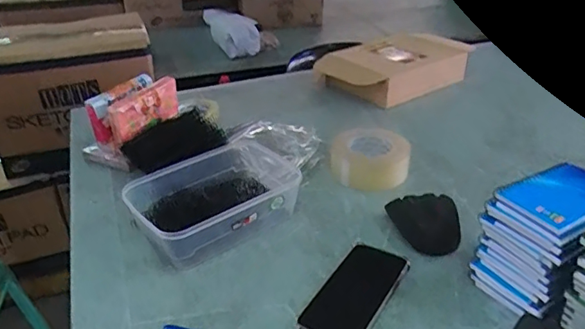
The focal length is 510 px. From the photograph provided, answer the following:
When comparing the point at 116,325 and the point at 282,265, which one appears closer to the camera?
the point at 116,325

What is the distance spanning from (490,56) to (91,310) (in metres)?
1.299

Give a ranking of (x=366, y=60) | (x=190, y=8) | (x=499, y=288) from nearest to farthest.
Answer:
1. (x=499, y=288)
2. (x=366, y=60)
3. (x=190, y=8)

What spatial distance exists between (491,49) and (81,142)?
1222mm

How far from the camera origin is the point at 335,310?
0.605 m

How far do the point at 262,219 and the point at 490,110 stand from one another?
688 mm

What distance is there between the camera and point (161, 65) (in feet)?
5.905

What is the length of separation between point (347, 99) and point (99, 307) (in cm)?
74.7

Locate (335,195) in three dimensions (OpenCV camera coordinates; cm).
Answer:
(7.1, 5.0, 84.1)

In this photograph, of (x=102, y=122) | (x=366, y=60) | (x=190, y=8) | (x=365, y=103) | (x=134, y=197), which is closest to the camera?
(x=134, y=197)

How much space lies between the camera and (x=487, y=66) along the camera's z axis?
1.413m

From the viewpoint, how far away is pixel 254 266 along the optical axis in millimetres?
679

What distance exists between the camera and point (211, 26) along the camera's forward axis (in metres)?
2.101

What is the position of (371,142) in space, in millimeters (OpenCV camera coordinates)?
(141, -40, 912)

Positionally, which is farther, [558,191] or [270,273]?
[270,273]

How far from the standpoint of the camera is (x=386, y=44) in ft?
4.546

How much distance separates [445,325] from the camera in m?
0.587

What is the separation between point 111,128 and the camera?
929 millimetres

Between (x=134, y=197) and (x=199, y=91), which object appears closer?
(x=134, y=197)

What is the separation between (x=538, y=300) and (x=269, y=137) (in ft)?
1.937

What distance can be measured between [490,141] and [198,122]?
1.937ft

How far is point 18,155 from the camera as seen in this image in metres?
1.556

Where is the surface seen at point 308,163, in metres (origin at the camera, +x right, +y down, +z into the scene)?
(0.030, -0.002, 0.945)
